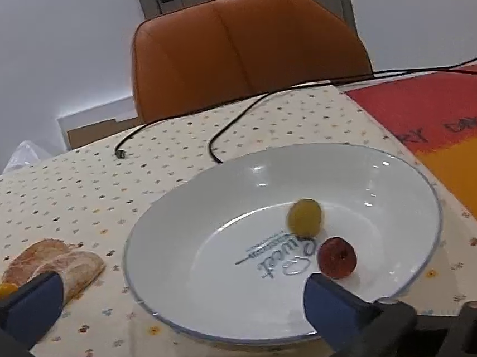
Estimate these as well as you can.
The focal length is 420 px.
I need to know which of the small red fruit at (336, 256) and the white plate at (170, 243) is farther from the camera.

the white plate

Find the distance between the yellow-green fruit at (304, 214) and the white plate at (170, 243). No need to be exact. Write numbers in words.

ten centimetres

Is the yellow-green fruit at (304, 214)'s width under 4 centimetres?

yes

